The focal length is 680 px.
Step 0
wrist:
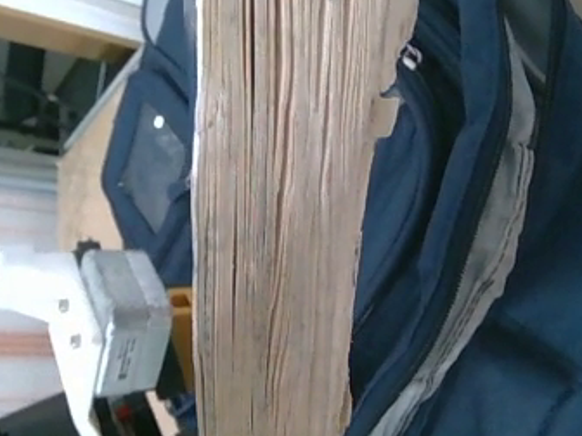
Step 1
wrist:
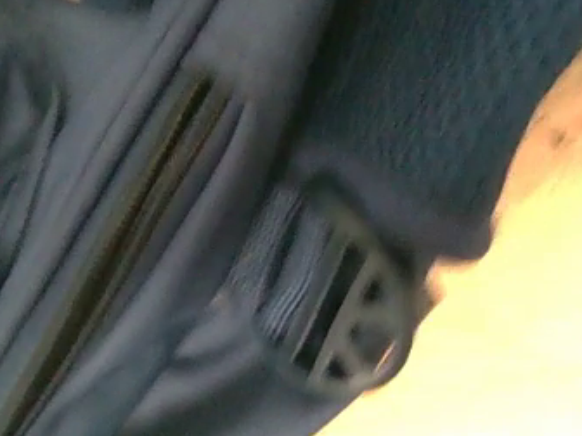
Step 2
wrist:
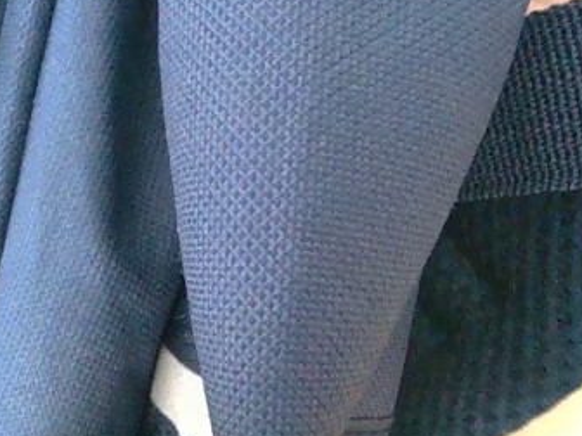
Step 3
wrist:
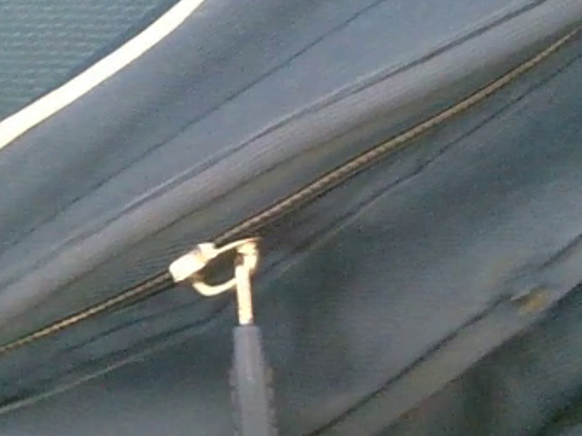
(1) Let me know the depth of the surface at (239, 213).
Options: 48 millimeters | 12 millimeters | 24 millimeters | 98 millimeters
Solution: 98 millimeters
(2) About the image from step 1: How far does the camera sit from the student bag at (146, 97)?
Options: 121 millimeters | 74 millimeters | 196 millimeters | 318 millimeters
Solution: 121 millimeters
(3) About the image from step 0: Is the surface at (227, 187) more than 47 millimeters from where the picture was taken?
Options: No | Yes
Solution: Yes
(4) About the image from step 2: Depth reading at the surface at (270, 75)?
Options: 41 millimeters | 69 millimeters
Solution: 69 millimeters
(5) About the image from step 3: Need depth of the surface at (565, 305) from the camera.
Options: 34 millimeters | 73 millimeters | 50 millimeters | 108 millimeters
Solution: 108 millimeters
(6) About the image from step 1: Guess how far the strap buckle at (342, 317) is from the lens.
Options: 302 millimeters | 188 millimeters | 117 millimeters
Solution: 117 millimeters
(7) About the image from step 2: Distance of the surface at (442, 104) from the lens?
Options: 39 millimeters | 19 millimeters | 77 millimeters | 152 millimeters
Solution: 77 millimeters
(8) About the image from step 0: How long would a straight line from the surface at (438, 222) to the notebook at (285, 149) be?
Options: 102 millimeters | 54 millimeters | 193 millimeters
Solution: 193 millimeters
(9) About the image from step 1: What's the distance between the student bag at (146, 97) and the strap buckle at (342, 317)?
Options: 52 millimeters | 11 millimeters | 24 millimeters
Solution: 52 millimeters
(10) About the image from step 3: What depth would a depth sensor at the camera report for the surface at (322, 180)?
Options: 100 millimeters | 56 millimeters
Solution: 100 millimeters
